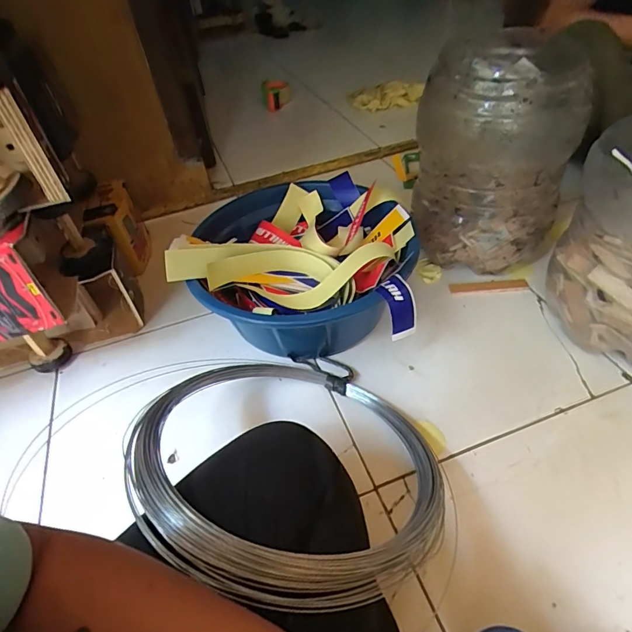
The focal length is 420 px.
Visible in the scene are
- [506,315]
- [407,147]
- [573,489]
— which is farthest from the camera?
[407,147]

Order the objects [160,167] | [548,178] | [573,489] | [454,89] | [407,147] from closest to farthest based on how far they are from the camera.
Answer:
[573,489], [454,89], [548,178], [160,167], [407,147]

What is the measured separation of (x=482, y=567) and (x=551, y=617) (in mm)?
70

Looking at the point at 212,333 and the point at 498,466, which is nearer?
the point at 498,466

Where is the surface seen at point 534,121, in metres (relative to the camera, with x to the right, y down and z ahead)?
(0.294, -0.261, 0.569)

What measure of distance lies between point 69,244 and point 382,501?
22.62 inches

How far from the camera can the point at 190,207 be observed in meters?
1.008

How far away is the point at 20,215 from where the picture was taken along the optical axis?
0.524 metres

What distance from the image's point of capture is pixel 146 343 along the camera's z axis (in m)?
0.728

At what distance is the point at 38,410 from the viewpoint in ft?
2.101

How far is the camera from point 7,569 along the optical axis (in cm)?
24.2

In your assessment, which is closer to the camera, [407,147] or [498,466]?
[498,466]

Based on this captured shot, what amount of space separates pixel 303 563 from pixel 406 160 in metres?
0.987

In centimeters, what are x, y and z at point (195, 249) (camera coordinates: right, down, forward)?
(-17.2, -9.5, 60.5)

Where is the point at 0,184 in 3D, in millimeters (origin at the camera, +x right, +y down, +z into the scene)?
(-368, -154, 494)

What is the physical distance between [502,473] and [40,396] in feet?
2.225

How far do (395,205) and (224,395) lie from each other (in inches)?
16.23

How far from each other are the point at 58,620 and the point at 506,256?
71.3 centimetres

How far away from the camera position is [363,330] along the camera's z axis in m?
0.668

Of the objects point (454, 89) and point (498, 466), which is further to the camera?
point (454, 89)

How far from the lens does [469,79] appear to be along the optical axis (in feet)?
1.870

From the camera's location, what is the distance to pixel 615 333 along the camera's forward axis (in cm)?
56.9

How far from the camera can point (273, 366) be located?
622 millimetres
